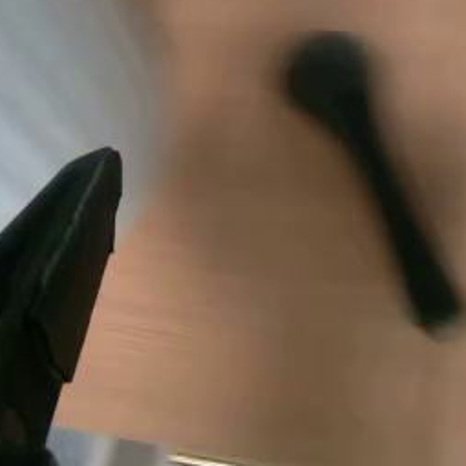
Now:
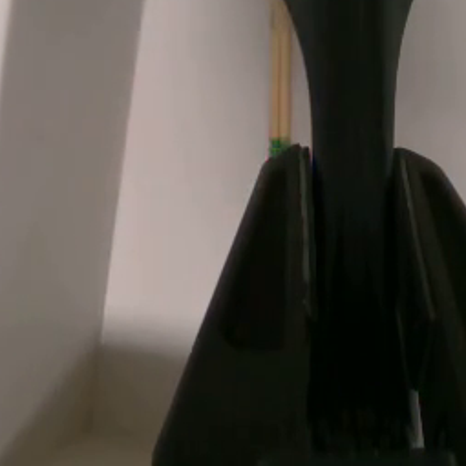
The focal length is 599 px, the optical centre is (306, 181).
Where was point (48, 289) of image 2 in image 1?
out of view
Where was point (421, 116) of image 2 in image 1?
out of view
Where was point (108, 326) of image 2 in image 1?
out of view
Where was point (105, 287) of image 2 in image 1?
out of view
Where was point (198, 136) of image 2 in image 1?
out of view
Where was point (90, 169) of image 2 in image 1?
out of view
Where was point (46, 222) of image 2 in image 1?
out of view
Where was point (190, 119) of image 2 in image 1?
out of view
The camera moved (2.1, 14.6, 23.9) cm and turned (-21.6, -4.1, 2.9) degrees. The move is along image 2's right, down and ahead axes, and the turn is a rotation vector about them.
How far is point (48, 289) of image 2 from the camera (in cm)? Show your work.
In image 1: out of view, so can't triangulate
Depth by eye: about 33.7 cm
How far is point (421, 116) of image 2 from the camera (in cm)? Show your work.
In image 1: out of view, so can't triangulate
Depth by eye: about 39.8 cm
